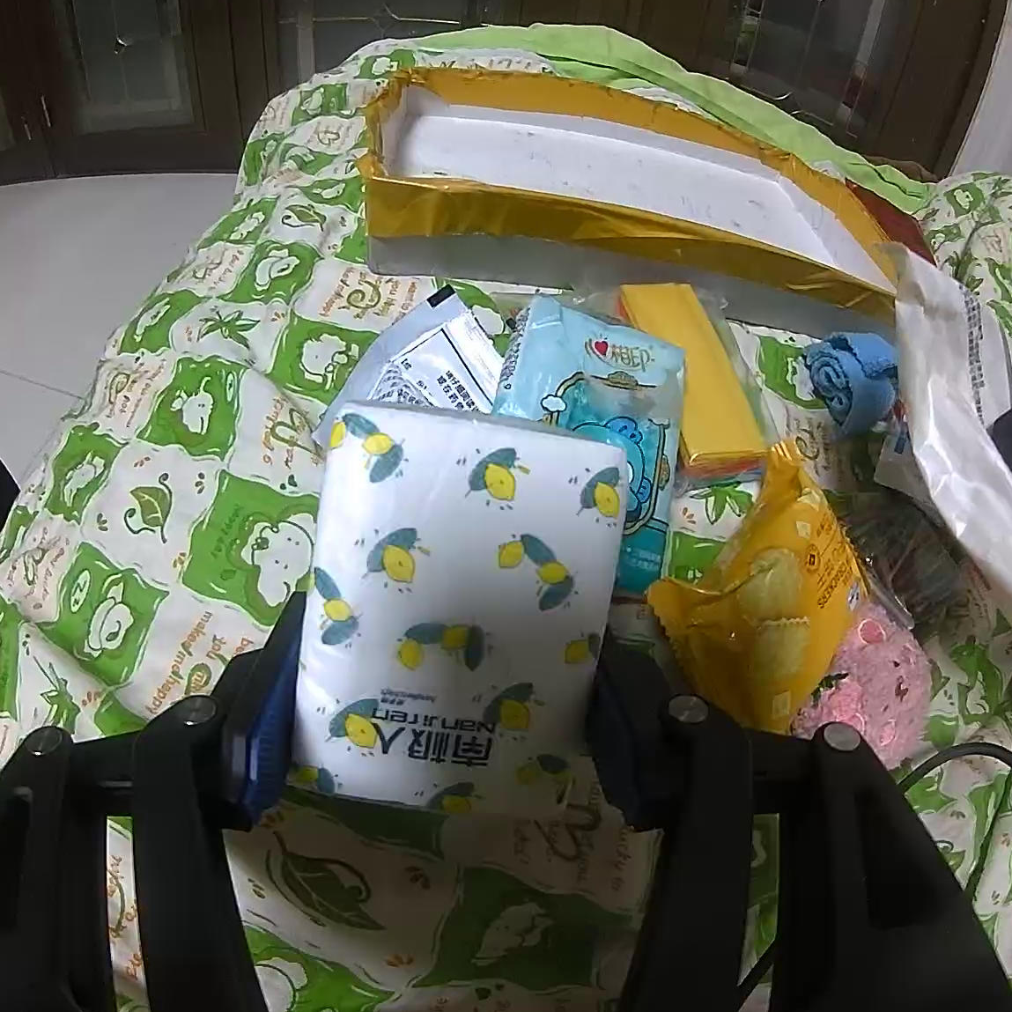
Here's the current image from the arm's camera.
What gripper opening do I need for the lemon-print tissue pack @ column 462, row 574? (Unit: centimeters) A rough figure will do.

roughly 5 centimeters

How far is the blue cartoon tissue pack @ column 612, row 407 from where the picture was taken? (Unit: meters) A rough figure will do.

roughly 0.14 meters

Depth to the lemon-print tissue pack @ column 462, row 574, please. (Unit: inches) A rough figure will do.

roughly 3 inches

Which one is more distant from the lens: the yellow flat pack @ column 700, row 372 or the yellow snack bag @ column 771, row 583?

the yellow flat pack

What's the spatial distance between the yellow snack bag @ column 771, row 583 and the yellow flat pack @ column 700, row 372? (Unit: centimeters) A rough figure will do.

roughly 8 centimeters

